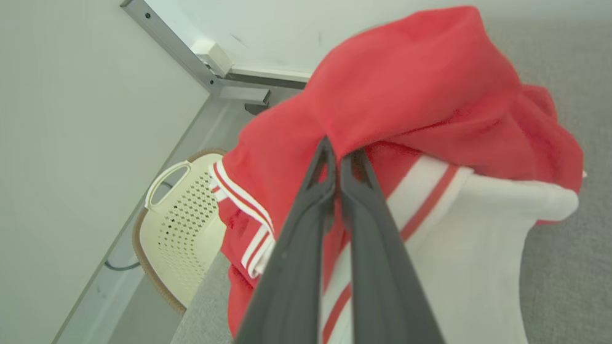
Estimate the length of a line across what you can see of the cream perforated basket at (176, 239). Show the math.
Actual size ≈ 27.3 cm
Edges: (159, 291), (207, 153)
Size in the image = sqrt((207 - 159)^2 + (291 - 153)^2) = 146 px
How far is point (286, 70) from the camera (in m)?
0.768
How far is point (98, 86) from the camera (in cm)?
59.2
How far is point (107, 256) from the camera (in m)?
0.662
